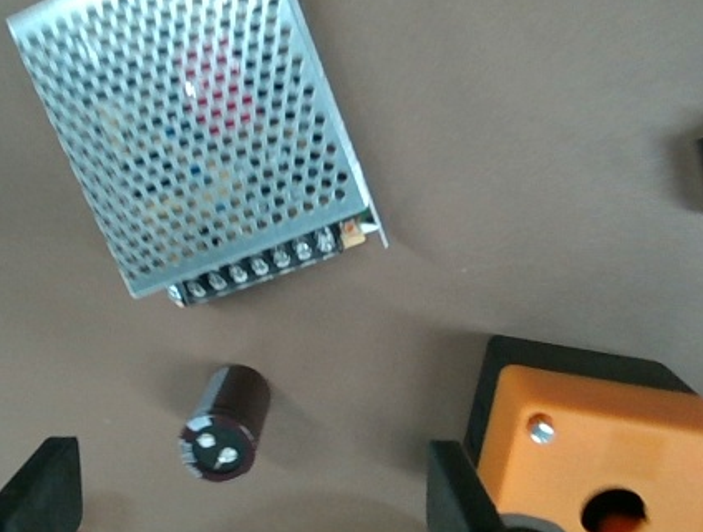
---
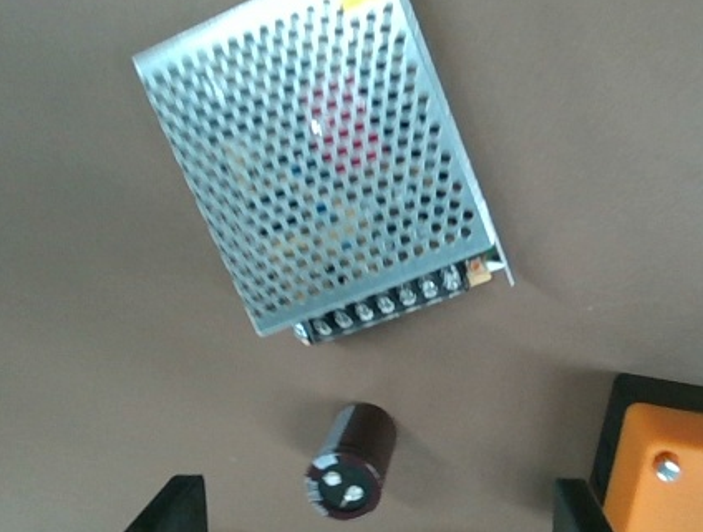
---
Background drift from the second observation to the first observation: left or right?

left

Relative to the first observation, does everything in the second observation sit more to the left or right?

right

